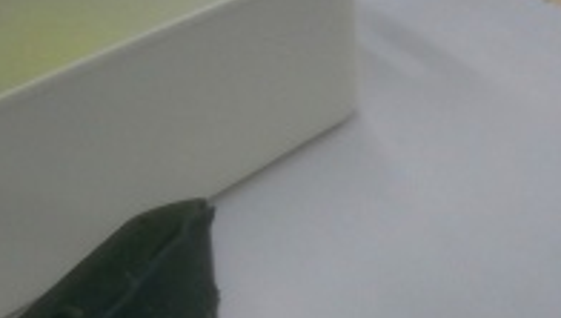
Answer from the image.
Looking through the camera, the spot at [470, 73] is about 351 millimeters away.
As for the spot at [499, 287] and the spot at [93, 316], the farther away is the spot at [499, 287].
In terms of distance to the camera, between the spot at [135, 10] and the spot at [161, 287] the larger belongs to the spot at [135, 10].
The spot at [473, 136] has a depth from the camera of 312 millimeters.
